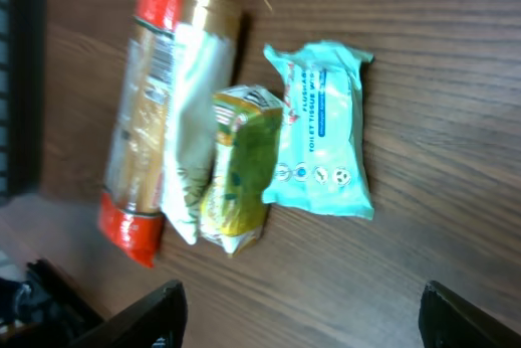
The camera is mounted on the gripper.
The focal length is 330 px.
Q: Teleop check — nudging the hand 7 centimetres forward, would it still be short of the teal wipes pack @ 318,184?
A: yep
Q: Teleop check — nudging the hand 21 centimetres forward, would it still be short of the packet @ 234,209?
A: nope
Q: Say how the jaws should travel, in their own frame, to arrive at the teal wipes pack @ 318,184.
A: Shift 12 millimetres right, 30 millimetres down and 141 millimetres forward.
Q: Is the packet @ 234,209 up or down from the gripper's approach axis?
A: In the gripper frame, pointing straight at the packet @ 234,209 requires the gripper to move down.
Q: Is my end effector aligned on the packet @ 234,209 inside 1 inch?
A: nope
